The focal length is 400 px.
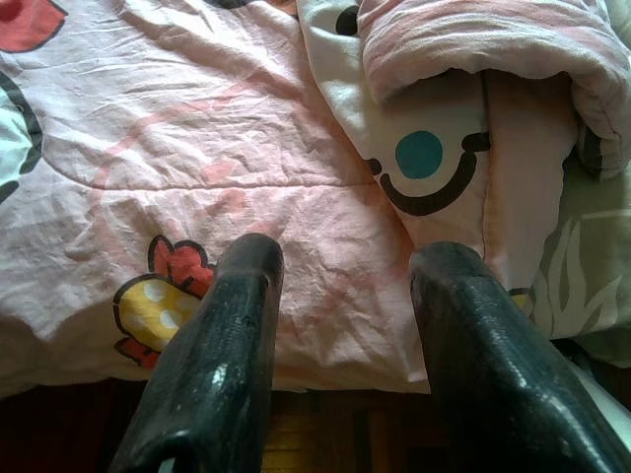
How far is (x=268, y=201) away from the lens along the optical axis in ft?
0.818

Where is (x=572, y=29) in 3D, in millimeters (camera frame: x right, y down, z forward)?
(114, -93, 175)

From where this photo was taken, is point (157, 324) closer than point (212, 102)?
Yes

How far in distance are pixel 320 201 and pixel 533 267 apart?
0.126 m

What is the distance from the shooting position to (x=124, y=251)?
25.2 cm

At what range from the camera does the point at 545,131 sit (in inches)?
8.07

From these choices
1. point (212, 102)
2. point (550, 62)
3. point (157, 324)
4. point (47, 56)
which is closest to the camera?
point (550, 62)

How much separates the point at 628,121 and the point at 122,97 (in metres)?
0.320

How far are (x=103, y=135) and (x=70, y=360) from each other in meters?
0.161

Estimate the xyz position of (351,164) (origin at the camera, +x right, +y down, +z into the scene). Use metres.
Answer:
(0.021, -0.045, 0.246)

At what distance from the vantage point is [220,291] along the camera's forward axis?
7.0 centimetres

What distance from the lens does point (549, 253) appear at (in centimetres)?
24.4

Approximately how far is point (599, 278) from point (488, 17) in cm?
17.2

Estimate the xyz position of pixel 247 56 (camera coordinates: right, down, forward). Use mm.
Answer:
(-51, -133, 292)

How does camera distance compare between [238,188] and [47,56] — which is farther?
[47,56]

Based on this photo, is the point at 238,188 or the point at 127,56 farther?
the point at 127,56

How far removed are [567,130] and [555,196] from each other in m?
0.035

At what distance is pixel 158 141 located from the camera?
0.276m

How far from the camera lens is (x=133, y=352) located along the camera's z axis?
0.888 ft

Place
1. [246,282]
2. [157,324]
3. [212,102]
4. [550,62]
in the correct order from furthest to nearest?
1. [212,102]
2. [157,324]
3. [550,62]
4. [246,282]

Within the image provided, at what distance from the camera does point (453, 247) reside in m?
0.092

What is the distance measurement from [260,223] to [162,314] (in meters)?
0.088

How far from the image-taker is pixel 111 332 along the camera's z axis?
0.261m
